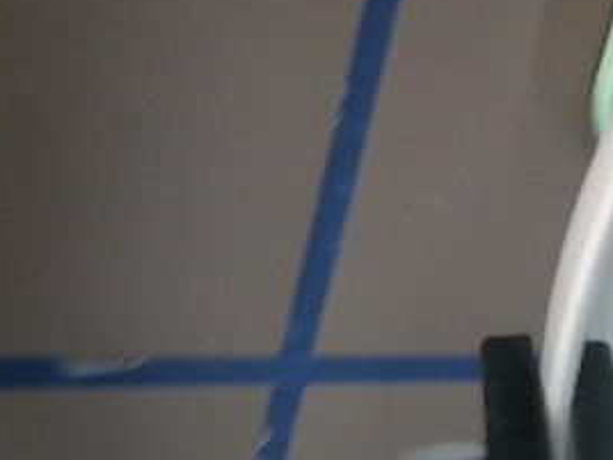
Q1. Need depth of the point at (x=550, y=401) from the camera. Measure in cm.
A1. 14.0 cm

Q2. Need depth of the point at (x=472, y=188) from the camera. Measure in cm.
A2. 30.8 cm

Q3. Need depth of the point at (x=101, y=442) from the camera. Measure in cm.
A3. 31.7 cm

